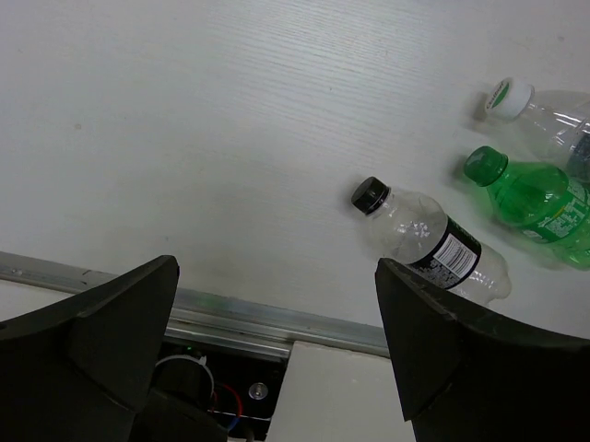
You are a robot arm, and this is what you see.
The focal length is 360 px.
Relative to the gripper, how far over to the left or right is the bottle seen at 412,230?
My estimate is 11 cm to the right.
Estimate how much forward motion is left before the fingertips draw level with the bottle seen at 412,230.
Around 11 cm forward.
